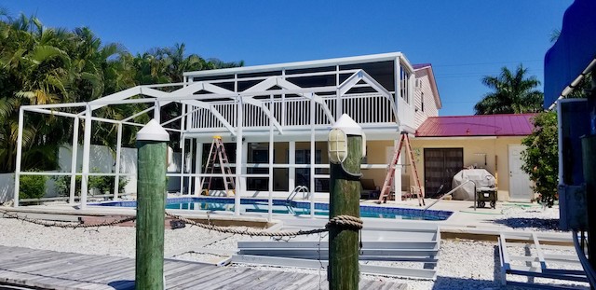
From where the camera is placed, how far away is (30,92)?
484 inches

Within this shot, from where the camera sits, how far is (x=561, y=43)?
346 cm

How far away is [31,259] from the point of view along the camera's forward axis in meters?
4.83

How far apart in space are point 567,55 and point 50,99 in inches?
538

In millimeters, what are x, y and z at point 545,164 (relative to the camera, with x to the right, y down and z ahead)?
(4926, 390, 8070)

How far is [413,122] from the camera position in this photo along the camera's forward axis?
15836 mm

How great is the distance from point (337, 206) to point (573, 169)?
2333 millimetres

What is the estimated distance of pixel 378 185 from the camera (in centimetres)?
1611

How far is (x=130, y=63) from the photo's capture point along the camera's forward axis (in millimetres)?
19672

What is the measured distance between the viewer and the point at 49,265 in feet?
14.9

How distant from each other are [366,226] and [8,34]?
41.3 ft

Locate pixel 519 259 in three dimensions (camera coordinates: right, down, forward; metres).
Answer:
(3.02, 1.57, 5.54)

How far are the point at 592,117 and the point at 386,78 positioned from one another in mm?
13943

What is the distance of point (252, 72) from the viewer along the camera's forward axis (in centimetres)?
1667

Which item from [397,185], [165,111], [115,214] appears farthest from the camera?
[165,111]

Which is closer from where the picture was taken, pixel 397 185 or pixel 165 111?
pixel 397 185

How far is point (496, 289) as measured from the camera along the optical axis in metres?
4.56

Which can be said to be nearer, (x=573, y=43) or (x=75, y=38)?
(x=573, y=43)

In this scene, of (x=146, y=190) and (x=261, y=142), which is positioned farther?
(x=261, y=142)

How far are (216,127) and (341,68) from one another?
548 cm

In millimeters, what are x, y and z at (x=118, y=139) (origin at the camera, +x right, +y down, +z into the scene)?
(-5407, -169, 12219)

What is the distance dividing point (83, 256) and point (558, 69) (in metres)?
5.60

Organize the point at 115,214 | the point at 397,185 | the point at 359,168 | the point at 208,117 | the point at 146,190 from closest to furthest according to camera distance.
the point at 359,168 < the point at 146,190 < the point at 115,214 < the point at 397,185 < the point at 208,117
